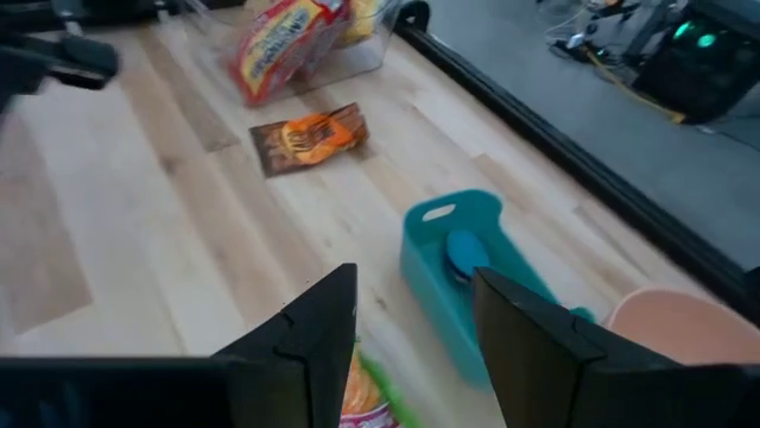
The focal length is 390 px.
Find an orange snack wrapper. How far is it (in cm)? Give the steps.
Position in the image: (297, 143)
Edges: (258, 153), (366, 127)
Size in the image = √((366 − 258)² + (153 − 127)²) = 111 px
Real size ≈ 11.9 cm
Depth = focal length × real size ÷ size in the image = 390 × 11.9 ÷ 111 = 41.8 cm
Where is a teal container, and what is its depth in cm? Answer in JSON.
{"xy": [442, 307], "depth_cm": 28.0}
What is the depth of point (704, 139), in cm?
237.0
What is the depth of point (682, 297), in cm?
29.5
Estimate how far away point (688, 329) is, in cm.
30.1
